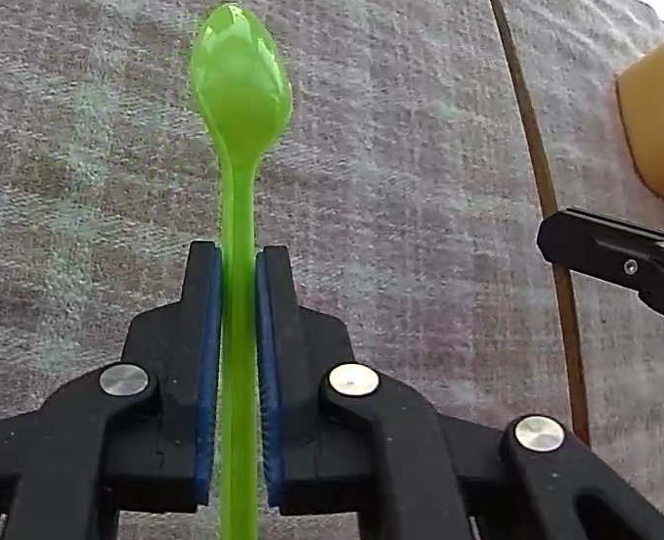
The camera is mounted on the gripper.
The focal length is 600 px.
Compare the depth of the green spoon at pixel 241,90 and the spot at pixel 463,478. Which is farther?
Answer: The green spoon at pixel 241,90.
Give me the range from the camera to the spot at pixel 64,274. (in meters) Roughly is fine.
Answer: 0.15 m.
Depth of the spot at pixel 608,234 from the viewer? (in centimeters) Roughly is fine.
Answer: 19 cm.
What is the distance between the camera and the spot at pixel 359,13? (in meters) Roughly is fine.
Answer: 0.24 m.
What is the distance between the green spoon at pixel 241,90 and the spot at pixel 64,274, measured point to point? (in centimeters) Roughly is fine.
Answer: 7 cm.
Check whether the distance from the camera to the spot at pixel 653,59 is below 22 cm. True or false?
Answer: False.
